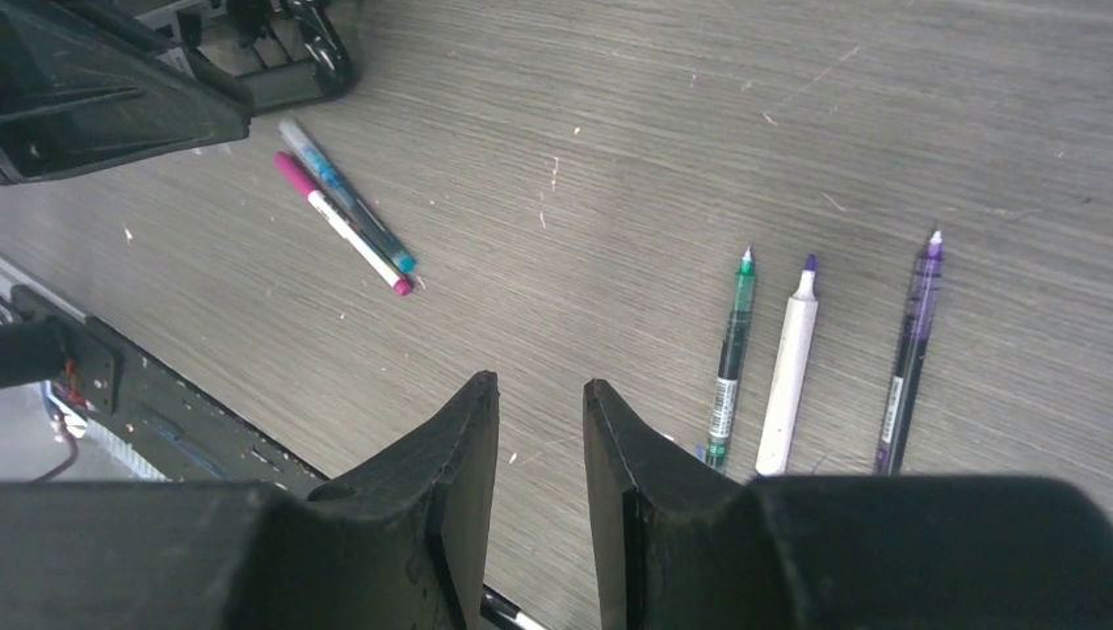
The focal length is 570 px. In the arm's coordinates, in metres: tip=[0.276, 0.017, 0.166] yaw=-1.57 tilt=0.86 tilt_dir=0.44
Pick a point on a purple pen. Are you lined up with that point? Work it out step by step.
Purple pen: pixel (929, 263)
Going straight down, the gripper lands at: (678, 326)
Gap right in the image ≈ 0.105 m
Gap up in the image ≈ 0.032 m
Image right, in the arm's axes = (cos(yaw), sin(yaw)) = (cos(-1.57), sin(-1.57)) = (0.001, -1.000)
Image up, in the arm's axes = (-sin(yaw), cos(yaw)) = (1.000, 0.001)
Move = gap right · image right + gap up · image up = 0.105 · (0.001, -1.000) + 0.032 · (1.000, 0.001) = (0.032, -0.105) m
New position = tip + move = (0.276, 0.017) + (0.032, -0.105) = (0.308, -0.088) m
Distance to move = √(0.032² + (-0.105)²) = 0.110 m
Lined up (within 0.02 m)? 0.110 ≥ 0.02, so no
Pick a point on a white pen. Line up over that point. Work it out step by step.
White pen: pixel (299, 177)
Going straight down, the gripper lands at: (678, 326)
Gap right in the image ≈ -0.261 m
Gap up in the image ≈ 0.088 m
Image right, in the arm's axes = (cos(yaw), sin(yaw)) = (cos(-1.57), sin(-1.57)) = (0.001, -1.000)
Image up, in the arm's axes = (-sin(yaw), cos(yaw)) = (1.000, 0.001)
Move = gap right · image right + gap up · image up = -0.261 · (0.001, -1.000) + 0.088 · (1.000, 0.001) = (0.088, 0.261) m
New position = tip + move = (0.276, 0.017) + (0.088, 0.261) = (0.364, 0.278) m
Distance to move = √(0.088² + 0.261²) = 0.275 m
Already lined up (within 0.02 m)? 0.275 ≥ 0.02, so no
